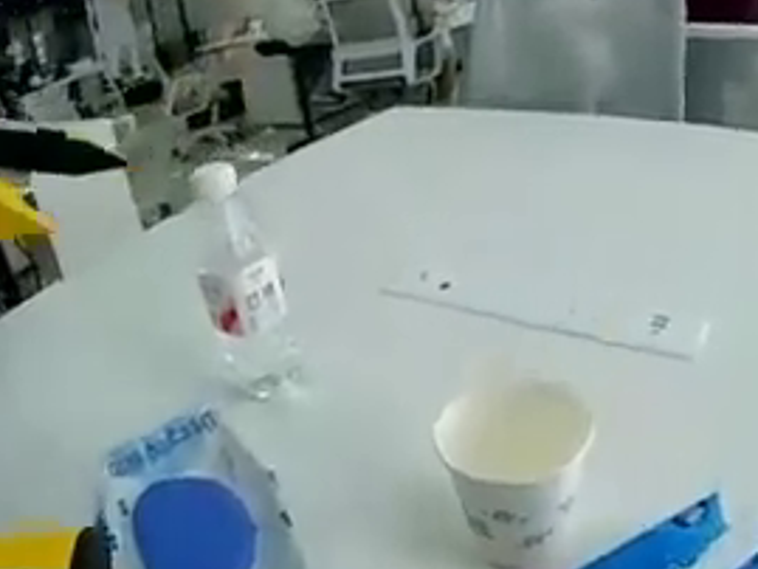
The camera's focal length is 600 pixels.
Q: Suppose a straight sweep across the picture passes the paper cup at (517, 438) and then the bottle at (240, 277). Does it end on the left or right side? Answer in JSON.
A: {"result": "left"}
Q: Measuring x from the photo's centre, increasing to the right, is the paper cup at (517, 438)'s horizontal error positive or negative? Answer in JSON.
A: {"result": "positive"}
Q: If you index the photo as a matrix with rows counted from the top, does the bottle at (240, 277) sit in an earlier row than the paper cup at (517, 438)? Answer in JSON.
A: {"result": "yes"}
